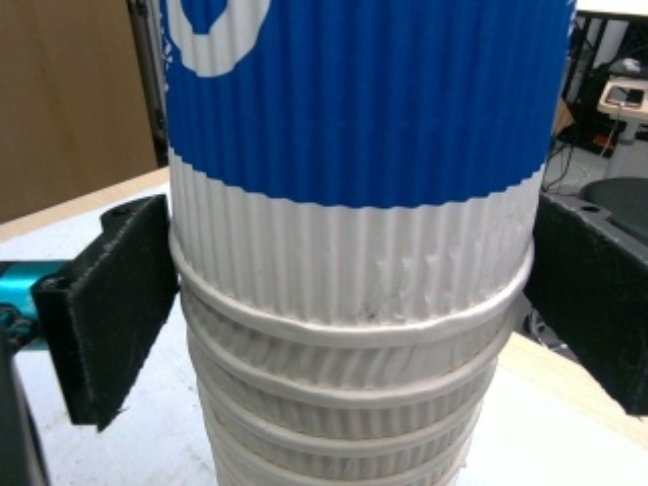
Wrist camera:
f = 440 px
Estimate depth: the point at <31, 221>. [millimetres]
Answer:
622 mm
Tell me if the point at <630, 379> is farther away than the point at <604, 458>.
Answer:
no
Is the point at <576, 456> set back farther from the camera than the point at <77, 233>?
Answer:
no
